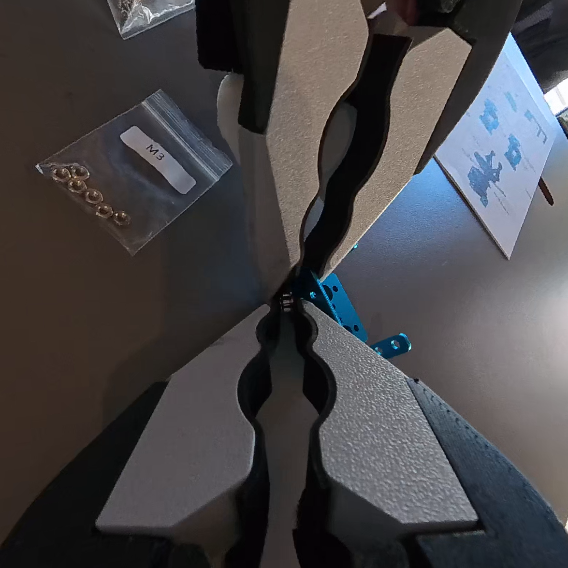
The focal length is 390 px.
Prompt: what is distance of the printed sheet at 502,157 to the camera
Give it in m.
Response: 0.367 m

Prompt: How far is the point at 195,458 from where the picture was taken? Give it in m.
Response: 0.072 m

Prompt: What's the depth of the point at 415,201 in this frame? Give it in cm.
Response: 25.7 cm

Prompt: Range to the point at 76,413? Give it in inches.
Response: 4.3 in

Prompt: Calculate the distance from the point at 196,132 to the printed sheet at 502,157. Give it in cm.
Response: 30.5 cm

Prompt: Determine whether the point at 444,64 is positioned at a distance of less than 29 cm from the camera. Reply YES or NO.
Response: YES

